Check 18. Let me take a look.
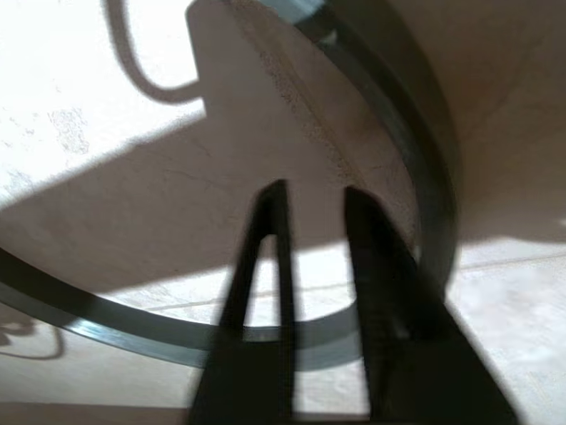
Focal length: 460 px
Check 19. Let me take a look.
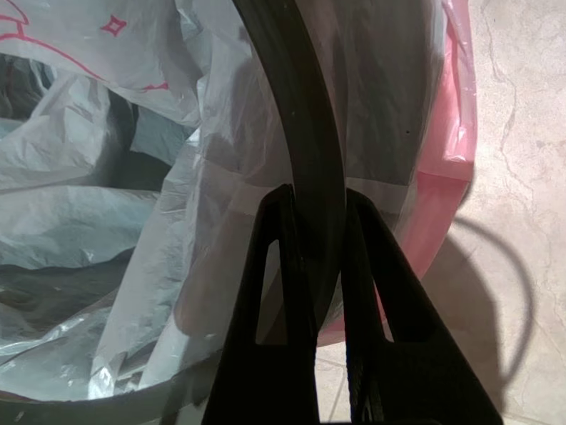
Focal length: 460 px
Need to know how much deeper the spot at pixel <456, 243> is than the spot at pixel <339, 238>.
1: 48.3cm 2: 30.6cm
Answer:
2
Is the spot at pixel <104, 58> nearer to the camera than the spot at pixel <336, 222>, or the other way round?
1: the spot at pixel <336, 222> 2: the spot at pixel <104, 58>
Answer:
1
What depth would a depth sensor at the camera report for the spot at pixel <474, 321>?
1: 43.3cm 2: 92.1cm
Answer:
1
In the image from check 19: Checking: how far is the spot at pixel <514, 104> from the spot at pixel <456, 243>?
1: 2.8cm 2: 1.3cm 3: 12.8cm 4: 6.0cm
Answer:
3
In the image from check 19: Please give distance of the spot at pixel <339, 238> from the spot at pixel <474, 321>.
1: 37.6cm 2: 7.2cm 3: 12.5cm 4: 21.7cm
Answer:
1
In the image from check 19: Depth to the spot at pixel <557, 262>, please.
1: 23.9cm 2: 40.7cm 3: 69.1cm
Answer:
2
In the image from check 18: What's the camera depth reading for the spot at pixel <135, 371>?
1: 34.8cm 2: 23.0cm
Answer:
1
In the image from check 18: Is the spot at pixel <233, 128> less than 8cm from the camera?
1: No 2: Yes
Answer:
1
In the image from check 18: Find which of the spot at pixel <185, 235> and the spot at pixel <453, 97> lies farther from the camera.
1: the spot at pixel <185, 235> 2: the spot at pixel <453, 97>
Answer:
1
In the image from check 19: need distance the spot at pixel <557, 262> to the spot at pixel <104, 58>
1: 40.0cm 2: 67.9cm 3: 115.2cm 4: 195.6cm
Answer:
1
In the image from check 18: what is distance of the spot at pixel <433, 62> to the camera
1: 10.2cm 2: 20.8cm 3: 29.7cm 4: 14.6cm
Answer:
1
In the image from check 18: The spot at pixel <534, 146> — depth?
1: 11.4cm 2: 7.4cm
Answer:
1
